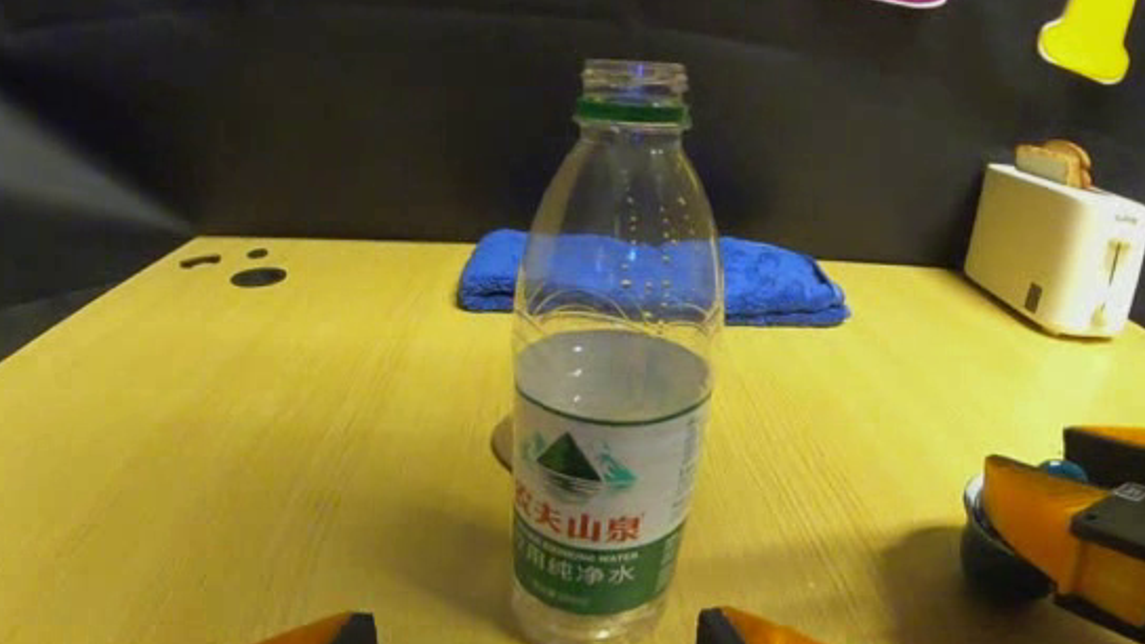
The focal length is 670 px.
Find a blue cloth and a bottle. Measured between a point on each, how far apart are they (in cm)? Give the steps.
Blue cloth: at (781, 291), depth ≈ 54.3 cm
Bottle: at (621, 245), depth ≈ 17.3 cm
Offset across the image ≈ 18.2 cm
Depth offset = 54.3 − 17.3 = 37.0 cm
Straight-line distance = √(offset across the image² + depth offset²) = √(18.2² + 37.0²) = 41.2 cm
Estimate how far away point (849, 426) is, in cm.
39.4
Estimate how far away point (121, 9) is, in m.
0.485
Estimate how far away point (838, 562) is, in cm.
28.0
